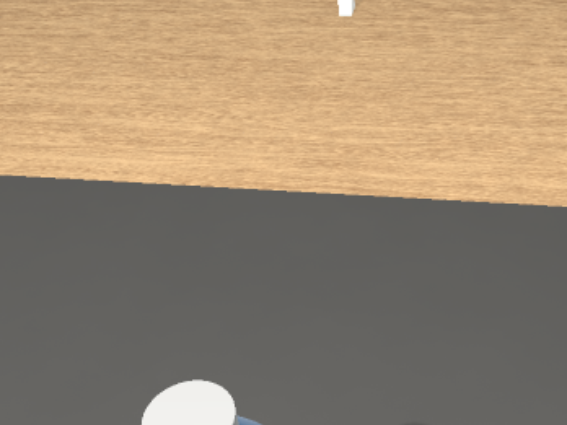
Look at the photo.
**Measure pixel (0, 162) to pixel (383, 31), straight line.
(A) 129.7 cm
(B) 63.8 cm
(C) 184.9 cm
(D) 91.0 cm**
(A) 129.7 cm

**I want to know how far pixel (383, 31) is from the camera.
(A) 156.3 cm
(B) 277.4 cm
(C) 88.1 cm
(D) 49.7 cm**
(B) 277.4 cm

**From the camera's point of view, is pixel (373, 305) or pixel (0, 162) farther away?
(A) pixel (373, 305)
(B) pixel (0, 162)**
(B) pixel (0, 162)

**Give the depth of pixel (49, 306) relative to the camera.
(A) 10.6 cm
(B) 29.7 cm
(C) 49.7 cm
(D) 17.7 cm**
(C) 49.7 cm

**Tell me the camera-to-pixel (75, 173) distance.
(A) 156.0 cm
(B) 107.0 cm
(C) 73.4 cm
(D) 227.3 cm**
(D) 227.3 cm

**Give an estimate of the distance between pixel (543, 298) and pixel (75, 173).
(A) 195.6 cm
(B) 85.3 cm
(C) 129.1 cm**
(A) 195.6 cm

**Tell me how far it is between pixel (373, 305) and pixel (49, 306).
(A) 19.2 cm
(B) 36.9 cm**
(A) 19.2 cm

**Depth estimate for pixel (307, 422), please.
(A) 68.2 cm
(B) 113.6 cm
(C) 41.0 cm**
(C) 41.0 cm

